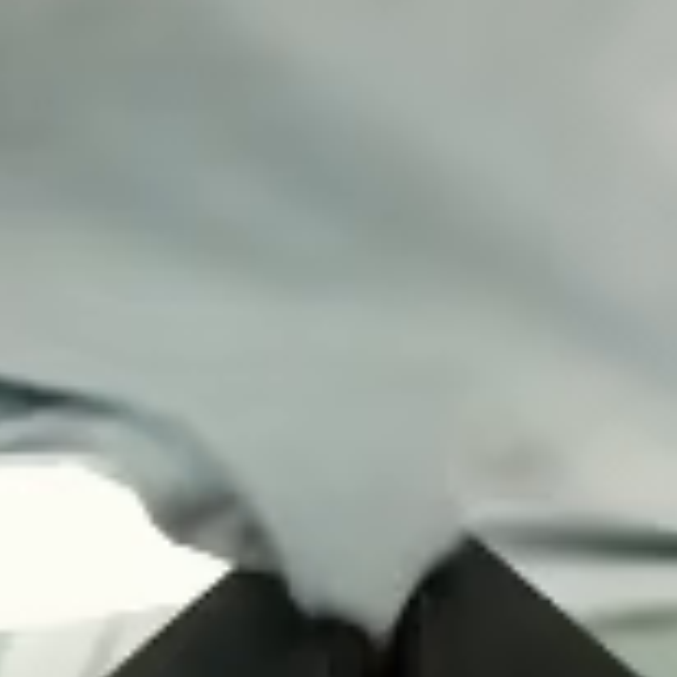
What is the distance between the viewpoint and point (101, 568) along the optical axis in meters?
0.214

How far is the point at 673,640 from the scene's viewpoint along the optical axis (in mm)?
308

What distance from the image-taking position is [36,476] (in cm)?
20.1

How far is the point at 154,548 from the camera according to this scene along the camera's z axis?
218 millimetres

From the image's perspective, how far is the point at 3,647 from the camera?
0.211m

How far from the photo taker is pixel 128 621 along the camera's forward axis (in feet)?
0.726

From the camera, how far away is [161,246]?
0.198 m

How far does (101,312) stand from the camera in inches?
7.62

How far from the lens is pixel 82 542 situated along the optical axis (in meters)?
0.210
